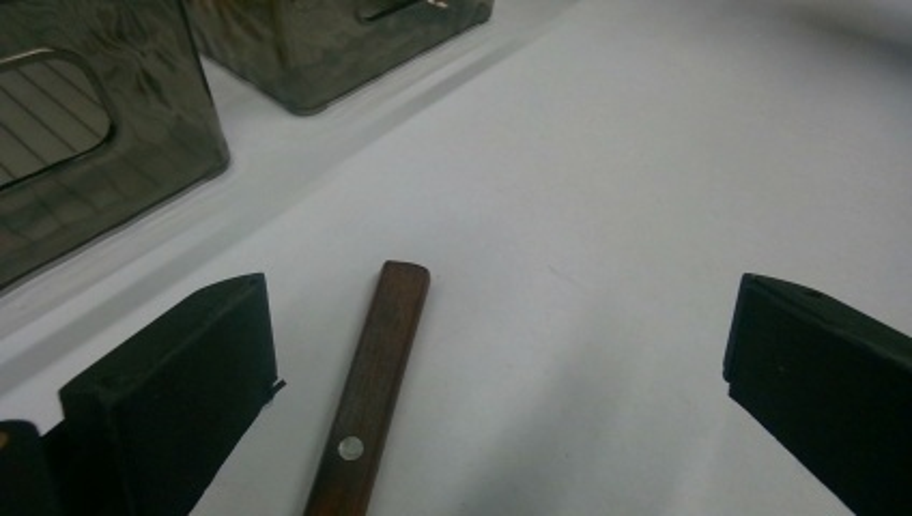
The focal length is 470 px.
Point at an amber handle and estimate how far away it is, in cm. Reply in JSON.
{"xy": [349, 463], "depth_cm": 11.3}
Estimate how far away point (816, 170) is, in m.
0.229
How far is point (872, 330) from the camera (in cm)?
6.6
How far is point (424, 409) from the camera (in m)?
0.134
